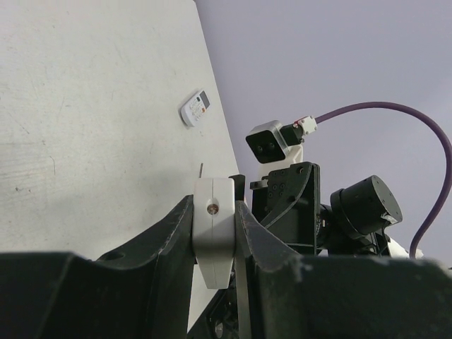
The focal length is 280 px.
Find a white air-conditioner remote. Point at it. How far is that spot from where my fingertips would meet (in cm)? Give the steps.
Where the fingertips would meet: pixel (215, 204), depth ≈ 14.9 cm
White air-conditioner remote: pixel (193, 109), depth ≈ 57.5 cm
Ahead = object depth − fingertip depth = 57.5 − 14.9 = 42.6 cm
Right of the fingertips ≈ -5.8 cm
Down from the fingertips ≈ -14.7 cm
Distance = √(ahead² + right² + down²) = √(42.6² + (-5.8)² + (-14.7)²) = 45.4 cm
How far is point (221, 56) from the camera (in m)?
0.808
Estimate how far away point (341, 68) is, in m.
0.704
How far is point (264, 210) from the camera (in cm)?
30.3
